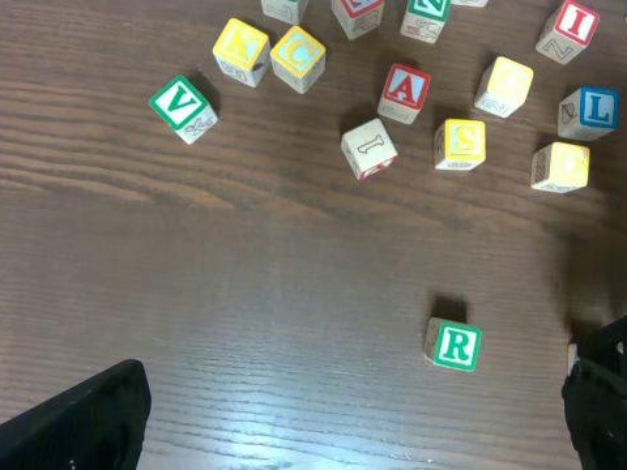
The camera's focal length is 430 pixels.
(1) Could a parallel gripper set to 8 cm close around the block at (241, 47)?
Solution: yes
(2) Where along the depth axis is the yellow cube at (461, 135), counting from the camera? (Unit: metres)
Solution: 0.307 m, roughly.
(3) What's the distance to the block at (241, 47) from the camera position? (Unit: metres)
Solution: It's roughly 0.298 m from the lens.
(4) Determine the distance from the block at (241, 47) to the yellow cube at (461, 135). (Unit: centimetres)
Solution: They're about 16.9 cm apart.
